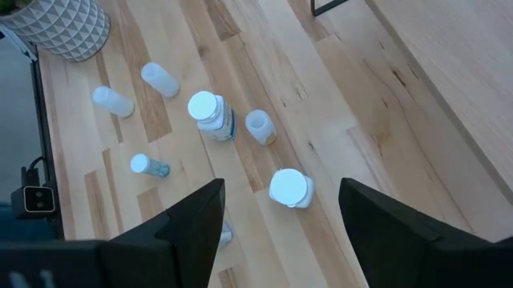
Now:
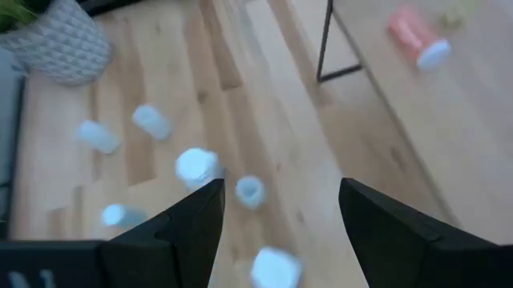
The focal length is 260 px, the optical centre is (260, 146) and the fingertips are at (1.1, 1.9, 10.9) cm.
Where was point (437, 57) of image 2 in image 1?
out of view
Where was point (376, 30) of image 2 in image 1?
out of view
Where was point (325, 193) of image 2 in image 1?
[333, 122]
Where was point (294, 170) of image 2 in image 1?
[301, 105]
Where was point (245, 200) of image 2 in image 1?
[256, 131]
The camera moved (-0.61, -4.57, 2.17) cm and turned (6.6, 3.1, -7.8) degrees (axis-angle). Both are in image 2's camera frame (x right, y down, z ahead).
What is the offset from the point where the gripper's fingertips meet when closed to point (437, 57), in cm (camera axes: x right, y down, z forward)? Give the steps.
Match in image 1: out of view, so can't triangulate
Estimated depth ≈ 24.6 cm
Right of the camera ≈ 16.9 cm
Down from the camera ≈ -8.5 cm
From the fingertips = (right, down, depth) − fingertips = (16.9, -8.5, 24.6) − (1.1, 1.9, 10.9) = (15.8, -10.4, 13.7) cm
Would the fingertips close on that exact spot? no
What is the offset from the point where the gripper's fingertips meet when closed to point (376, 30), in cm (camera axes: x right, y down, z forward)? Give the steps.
Match in image 1: out of view, so can't triangulate
Estimated depth ≈ 26.7 cm
Right of the camera = (x − centre x) × depth ÷ focal length = (376 − 260) × 26.7 ÷ 260 = 11.9 cm
Down from the camera = (y − centre y) × depth ÷ focal length = (30 − 146) × 26.7 ÷ 260 = -11.9 cm
From the fingertips = (right, down, depth) − fingertips = (11.9, -11.9, 26.7) − (1.1, 1.9, 10.9) = (10.8, -13.8, 15.8) cm
Would the fingertips close on that exact spot? no
